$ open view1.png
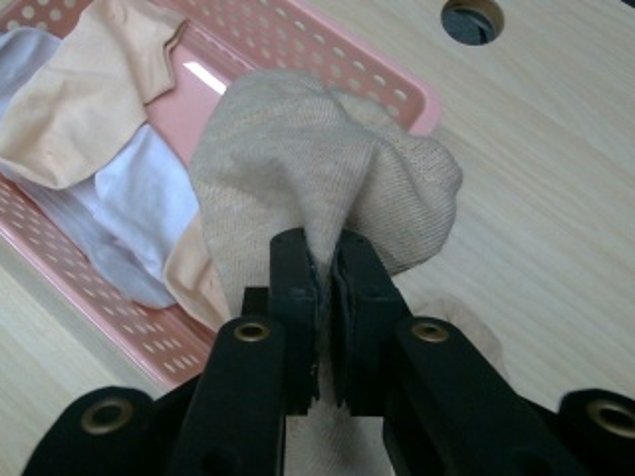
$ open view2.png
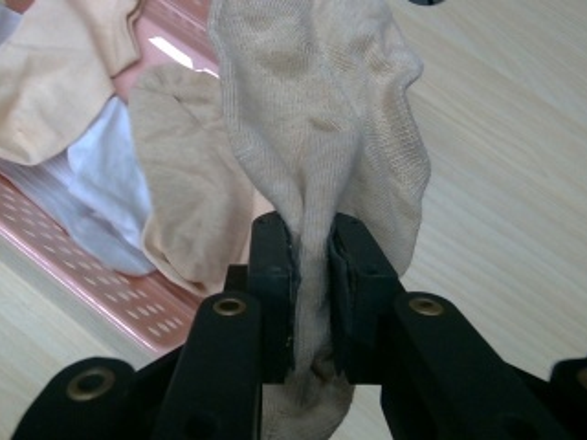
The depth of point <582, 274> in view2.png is 0.31 m.
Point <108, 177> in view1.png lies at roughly 0.29 m from the camera.
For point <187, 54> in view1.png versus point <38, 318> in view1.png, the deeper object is point <187, 54> in view1.png.
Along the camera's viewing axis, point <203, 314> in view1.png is 0.27 m out.
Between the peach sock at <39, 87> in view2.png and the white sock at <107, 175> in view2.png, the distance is 0.09 m.
